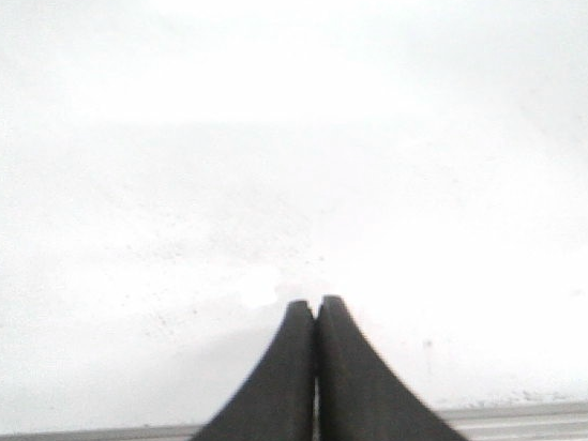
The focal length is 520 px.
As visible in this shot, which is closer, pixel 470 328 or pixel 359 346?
pixel 359 346

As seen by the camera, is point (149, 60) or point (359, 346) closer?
point (359, 346)

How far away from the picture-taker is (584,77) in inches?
6.33

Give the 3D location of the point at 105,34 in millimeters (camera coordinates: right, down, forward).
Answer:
(-57, -57, 161)

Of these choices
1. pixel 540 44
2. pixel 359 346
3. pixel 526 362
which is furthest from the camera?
pixel 540 44

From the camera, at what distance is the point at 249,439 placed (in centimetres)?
6.8

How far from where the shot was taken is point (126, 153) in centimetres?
15.5

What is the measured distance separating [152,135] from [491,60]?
0.350 ft

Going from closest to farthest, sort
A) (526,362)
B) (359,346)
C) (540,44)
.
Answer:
(359,346) → (526,362) → (540,44)

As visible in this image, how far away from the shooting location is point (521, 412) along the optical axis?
13.2cm

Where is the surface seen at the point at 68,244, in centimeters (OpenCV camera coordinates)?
(-6.3, 0.7, 15.0)

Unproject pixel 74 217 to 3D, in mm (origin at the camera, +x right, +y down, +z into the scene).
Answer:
(-62, -1, 151)

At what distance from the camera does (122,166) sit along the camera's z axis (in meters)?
0.154

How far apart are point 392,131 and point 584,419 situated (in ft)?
0.297

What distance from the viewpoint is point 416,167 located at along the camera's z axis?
154mm

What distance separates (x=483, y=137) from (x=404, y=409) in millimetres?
106

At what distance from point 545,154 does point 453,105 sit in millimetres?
31

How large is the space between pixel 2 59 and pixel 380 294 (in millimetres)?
131

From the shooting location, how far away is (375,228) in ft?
0.492

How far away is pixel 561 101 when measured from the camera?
159mm

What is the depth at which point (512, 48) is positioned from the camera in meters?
0.162

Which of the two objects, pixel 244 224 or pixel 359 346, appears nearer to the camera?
pixel 359 346
